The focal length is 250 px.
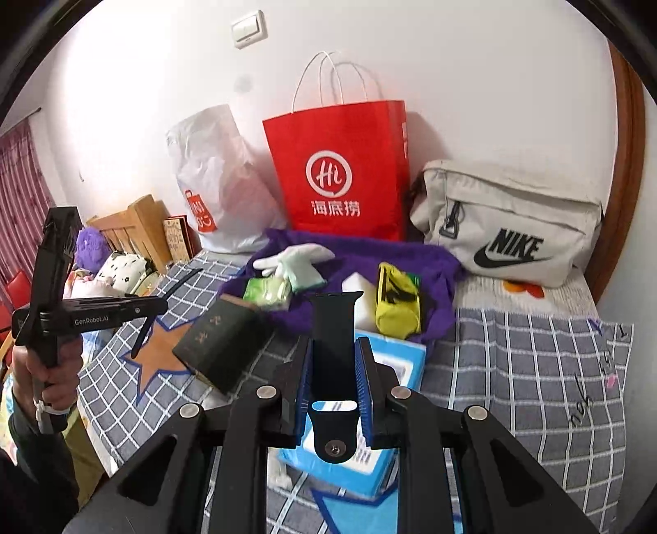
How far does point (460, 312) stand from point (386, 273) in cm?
12.4

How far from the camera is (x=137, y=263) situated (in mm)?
1032

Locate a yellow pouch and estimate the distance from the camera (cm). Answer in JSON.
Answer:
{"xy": [395, 308], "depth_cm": 27.9}

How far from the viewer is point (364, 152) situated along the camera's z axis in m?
0.355

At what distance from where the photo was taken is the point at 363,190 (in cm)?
39.8

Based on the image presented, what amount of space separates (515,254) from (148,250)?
49.12 inches

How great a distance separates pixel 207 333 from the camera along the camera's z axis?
29.1 cm

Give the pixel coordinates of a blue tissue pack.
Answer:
(394, 361)

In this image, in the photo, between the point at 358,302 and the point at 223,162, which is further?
the point at 223,162

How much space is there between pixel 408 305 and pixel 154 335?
0.450 metres

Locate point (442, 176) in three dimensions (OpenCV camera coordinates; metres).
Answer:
(0.170, -0.161, 0.347)

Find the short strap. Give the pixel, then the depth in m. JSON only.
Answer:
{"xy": [332, 349], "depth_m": 0.118}

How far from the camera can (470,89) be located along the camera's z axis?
0.305 meters

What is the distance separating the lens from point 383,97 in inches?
14.91

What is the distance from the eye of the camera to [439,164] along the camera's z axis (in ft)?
1.111

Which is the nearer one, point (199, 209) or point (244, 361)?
point (244, 361)

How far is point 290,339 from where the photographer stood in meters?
0.345

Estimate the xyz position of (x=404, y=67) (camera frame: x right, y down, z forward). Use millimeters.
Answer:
(128, -386, 324)

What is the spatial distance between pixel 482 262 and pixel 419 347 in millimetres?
216
